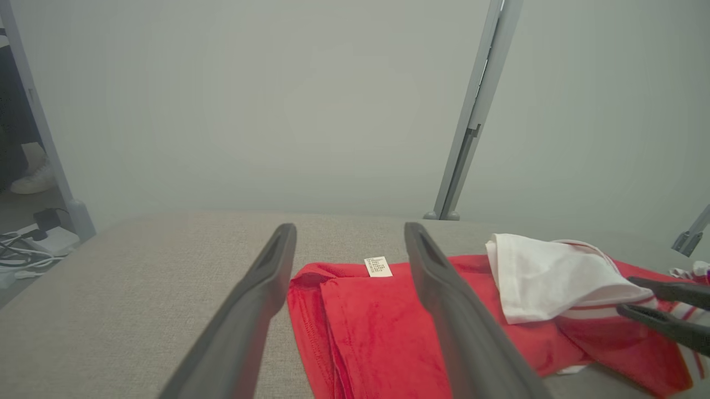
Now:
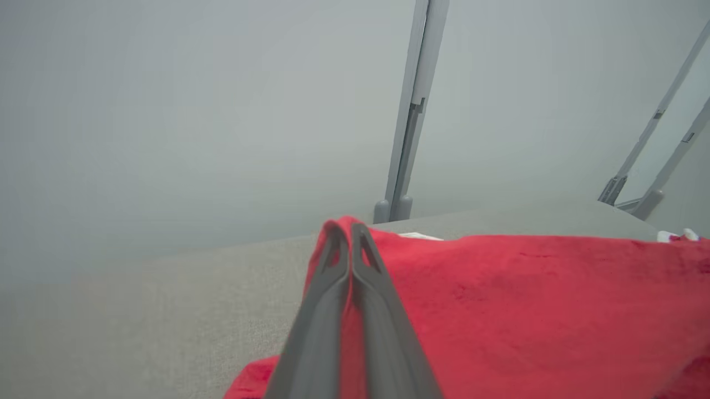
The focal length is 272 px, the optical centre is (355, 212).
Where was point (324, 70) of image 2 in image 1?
[396, 93]
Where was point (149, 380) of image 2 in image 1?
[249, 265]
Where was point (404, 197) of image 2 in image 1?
[451, 213]
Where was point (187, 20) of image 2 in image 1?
[303, 49]
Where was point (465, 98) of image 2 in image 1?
[519, 128]
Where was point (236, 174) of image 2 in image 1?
[313, 167]
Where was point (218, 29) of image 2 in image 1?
[323, 57]
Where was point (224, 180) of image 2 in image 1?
[303, 171]
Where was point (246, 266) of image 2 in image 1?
[316, 222]
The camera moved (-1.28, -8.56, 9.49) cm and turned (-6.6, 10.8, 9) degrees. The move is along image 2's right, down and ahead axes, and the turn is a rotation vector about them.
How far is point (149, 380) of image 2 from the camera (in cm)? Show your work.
Match in image 1: (249, 265)
Lens distortion: too large to triangulate
Depth ≈ 21.4 cm
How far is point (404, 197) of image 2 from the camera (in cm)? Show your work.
Match in image 1: (451, 213)
Lens distortion: small
Without the rotation = (451, 213) rotated by (6.6, -10.8, -9) degrees = (394, 172)
Shift in y = 172 − 197 = -25 px
Pixels from centre = 172 − 212 = -40 px
Depth = (focal length × move down − pixels from centre × move ahead) / shift = (272 × (-8.56) − (-40) × 9.49) / (-25) = (-2328.32 − (-379.6)) / (-25) = -1948.72 / (-25) = 77.9 cm
